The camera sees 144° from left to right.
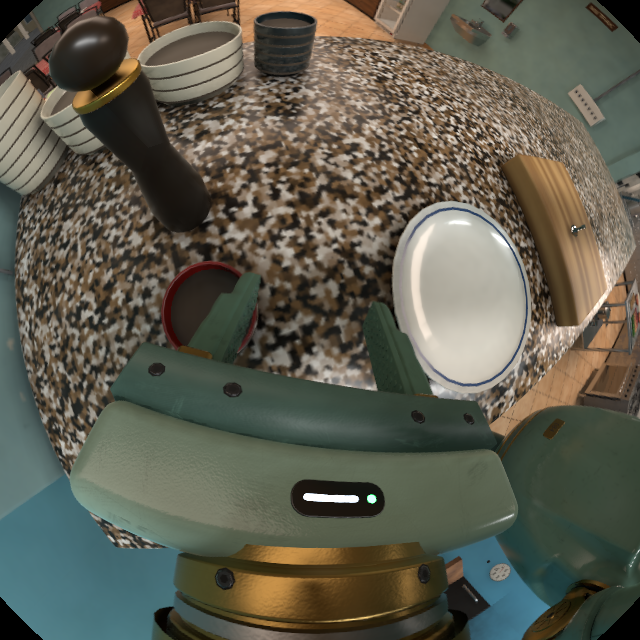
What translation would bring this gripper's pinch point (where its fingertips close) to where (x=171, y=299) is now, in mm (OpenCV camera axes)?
(-126, -7, 43)

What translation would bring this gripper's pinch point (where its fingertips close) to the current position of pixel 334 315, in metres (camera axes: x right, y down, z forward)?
(0.017, 0.007, 0.081)

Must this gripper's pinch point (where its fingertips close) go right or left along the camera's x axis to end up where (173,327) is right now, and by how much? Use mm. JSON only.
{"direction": "left", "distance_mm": 124}

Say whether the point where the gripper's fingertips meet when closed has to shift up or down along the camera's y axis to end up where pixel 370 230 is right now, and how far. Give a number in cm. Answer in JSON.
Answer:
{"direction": "up", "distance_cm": 7.9}

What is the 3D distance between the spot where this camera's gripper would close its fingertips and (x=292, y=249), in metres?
0.10

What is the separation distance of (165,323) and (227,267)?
7.1cm

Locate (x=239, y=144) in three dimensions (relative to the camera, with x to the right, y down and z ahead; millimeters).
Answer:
(-89, -194, 226)

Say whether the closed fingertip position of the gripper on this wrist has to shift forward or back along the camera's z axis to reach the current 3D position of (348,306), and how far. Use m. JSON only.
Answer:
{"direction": "forward", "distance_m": 0.084}

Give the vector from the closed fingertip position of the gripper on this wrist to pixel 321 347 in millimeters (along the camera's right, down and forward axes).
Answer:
(5, 36, 78)

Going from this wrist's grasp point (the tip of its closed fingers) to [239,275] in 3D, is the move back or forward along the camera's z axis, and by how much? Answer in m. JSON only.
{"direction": "forward", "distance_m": 0.044}

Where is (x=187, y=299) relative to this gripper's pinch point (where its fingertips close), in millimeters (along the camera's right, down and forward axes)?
(-111, -7, 48)

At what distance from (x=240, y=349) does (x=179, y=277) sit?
80 millimetres

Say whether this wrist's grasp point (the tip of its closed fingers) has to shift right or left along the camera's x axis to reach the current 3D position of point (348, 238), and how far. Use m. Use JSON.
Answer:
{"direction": "right", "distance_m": 0.031}

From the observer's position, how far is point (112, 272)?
19.9 centimetres

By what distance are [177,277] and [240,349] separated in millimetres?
81

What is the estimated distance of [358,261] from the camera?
0.787ft

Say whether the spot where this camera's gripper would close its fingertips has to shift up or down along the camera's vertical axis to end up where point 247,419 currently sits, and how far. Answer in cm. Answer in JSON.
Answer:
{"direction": "down", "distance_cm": 3.3}

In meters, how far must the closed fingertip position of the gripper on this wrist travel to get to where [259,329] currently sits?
0.09

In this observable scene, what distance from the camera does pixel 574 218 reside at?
260 millimetres

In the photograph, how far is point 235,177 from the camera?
0.22 metres
